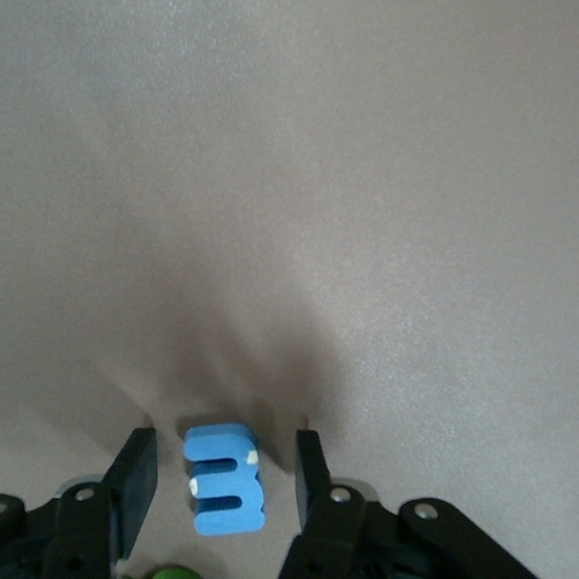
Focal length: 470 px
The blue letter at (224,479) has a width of 2.3 cm.
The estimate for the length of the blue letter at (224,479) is 3.6 cm.
